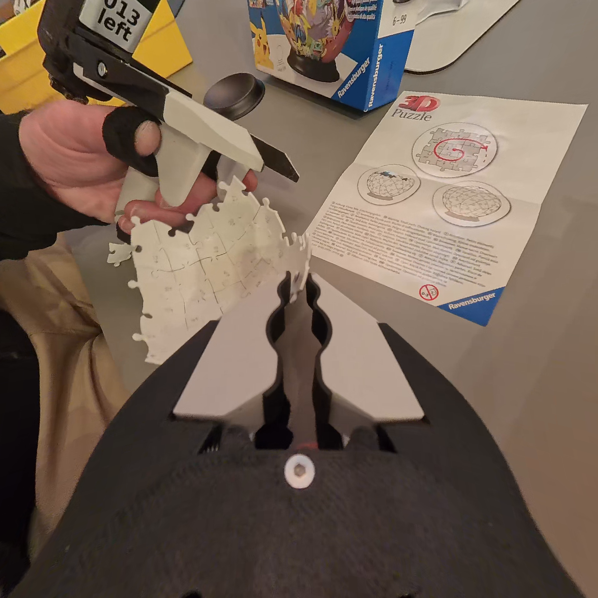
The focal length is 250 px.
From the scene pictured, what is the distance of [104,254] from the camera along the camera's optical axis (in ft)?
0.916

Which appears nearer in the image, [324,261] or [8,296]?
[324,261]

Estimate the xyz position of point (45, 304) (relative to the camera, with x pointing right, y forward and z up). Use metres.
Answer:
(-0.285, 0.281, -0.006)

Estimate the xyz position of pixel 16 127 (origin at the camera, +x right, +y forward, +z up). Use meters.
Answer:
(-0.188, 0.167, 0.115)

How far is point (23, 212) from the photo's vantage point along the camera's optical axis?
0.656 feet

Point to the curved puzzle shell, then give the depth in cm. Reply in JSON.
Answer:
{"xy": [207, 268], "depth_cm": 17.7}

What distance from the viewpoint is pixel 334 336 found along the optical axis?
0.088 meters

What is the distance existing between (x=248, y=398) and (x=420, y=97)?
32.1 centimetres

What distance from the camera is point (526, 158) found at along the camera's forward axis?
0.194 metres

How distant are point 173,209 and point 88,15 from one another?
0.119 metres

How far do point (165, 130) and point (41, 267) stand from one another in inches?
11.33

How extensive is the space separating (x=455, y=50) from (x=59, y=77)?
35.5 centimetres

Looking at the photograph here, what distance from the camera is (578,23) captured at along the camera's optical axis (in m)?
0.235

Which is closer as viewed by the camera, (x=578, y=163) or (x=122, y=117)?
(x=122, y=117)

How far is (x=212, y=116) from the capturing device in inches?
5.19

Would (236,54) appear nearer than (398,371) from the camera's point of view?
No

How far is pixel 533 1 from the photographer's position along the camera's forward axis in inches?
10.36

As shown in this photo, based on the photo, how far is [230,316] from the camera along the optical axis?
0.320ft
